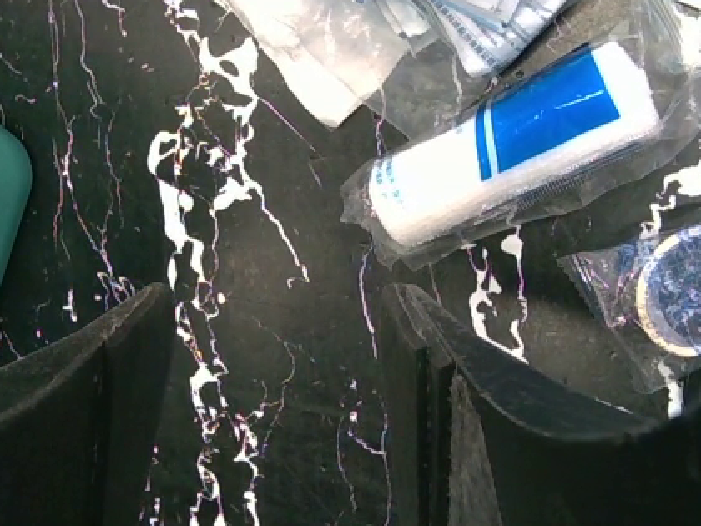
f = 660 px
Find out if the spot at [670, 273] is farther than 40 cm from the camera
Write 1 for yes and 0 for no.
=> 0
What depth would a depth sensor at the camera report for the spot at [451, 338]? Report lengths in centimeters. Answer in a sentence.
=> That's 10.7 cm.
How far away from the viewer does the spot at [55, 204] sit? Report lengths in centimeters. Answer in a sentence.
=> It's roughly 30.5 cm from the lens.
Could you check which is nearer to the camera, the spot at [656, 136] or the spot at [292, 304]? Answer in a sentence.
=> The spot at [656, 136] is nearer the lens.
Please verify whether the lens is less than 50 cm from the spot at [271, 311]. Write 1 for yes and 0 for no.
=> 1
Give me the range from the camera to the spot at [356, 9]. Report lengths in centimeters. Answer in a sentence.
=> The spot at [356, 9] sits about 21.1 cm away.
How far would I have to move to get from the spot at [670, 273] to the spot at [55, 204] in a straight line? Report lengths in centimeters. Tell me briefly.
=> Estimated: 26.0 cm.
